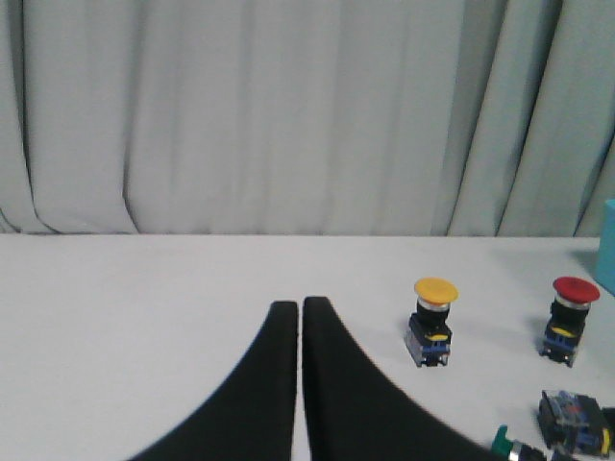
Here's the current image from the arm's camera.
Does the gap between the lens and the yellow button at [432, 319] exceed 26 inches?
A. No B. Yes
A
Compare the depth of the surface at [66, 126] and the red button at [570, 317]; which is closer to the camera?
A. the surface at [66, 126] B. the red button at [570, 317]
B
What is the distance between the camera and the surface at [61, 258]?
A. 24 inches B. 37 inches
A
Estimate the camera's range to the surface at [449, 138].
A. 18 inches B. 37 inches C. 26 inches D. 52 inches
C
